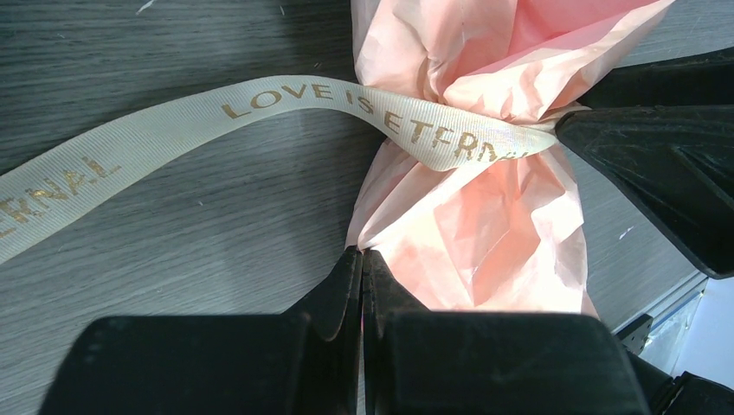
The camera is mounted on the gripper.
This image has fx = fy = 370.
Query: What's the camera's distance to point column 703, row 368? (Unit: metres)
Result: 0.666 m
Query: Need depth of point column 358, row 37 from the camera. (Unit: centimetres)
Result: 12.7 cm
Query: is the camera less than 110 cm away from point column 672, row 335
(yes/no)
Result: yes
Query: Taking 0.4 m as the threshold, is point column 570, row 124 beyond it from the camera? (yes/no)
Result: no
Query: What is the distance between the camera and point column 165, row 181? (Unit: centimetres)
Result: 14.9 cm
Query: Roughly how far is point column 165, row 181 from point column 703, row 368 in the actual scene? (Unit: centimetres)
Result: 90.9 cm
